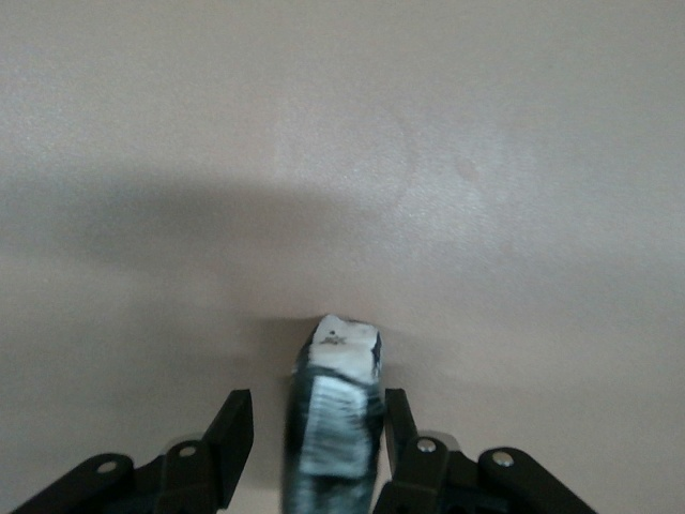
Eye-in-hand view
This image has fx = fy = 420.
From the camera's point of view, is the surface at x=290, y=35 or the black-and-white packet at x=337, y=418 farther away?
The surface at x=290, y=35 is further away.
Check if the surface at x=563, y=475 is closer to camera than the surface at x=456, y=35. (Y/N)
N
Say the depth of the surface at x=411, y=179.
Somewhere near 16 cm.
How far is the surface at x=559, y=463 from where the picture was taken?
Roughly 18 cm.
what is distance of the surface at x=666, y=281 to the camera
The surface at x=666, y=281 sits about 18 cm away.
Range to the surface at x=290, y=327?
Maybe 17 cm.
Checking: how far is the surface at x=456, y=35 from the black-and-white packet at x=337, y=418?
Roughly 15 cm in a straight line.
